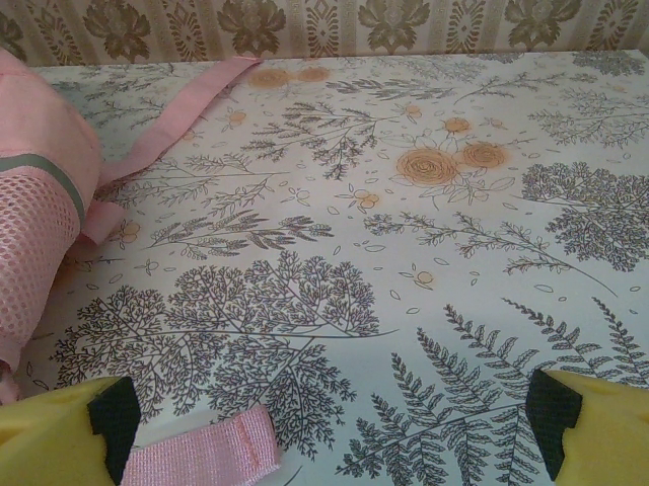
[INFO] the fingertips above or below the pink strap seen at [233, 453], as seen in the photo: Above.
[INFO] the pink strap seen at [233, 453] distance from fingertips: 3.4 in.
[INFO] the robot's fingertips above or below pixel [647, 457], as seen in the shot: Above.
